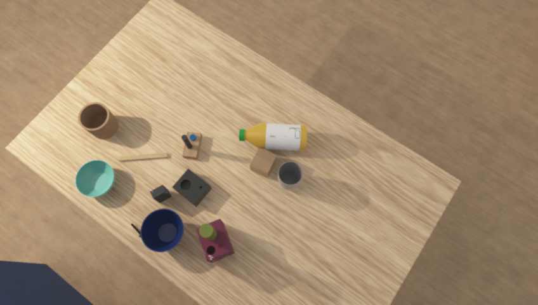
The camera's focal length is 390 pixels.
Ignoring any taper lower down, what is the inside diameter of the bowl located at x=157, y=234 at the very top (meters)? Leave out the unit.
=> 0.092
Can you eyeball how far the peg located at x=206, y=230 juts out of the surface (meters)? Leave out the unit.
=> 0.058
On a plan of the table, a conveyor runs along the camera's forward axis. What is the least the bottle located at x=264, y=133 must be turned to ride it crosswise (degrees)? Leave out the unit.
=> 3
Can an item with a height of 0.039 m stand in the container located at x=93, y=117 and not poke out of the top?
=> yes
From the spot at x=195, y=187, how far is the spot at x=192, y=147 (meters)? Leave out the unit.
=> 0.106
